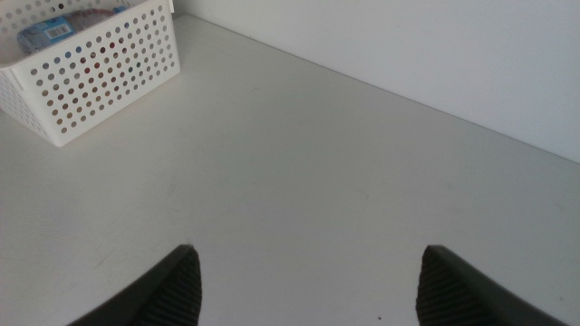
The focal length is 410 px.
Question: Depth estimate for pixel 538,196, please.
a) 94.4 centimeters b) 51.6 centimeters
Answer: b)

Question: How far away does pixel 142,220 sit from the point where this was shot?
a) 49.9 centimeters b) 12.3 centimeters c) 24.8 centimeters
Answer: a)

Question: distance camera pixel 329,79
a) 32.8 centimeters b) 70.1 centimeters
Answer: b)

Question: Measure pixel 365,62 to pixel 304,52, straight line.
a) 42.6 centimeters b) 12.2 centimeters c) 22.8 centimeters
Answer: b)

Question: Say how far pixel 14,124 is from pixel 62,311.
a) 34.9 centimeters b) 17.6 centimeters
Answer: a)

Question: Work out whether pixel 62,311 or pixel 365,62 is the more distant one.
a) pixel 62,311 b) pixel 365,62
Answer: b)

